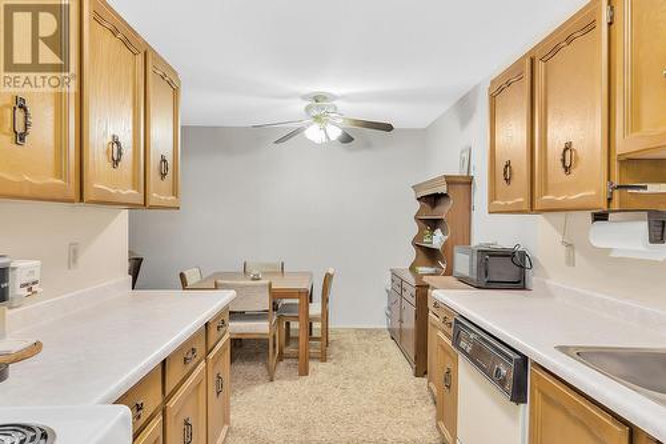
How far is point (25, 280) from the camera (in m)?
1.435
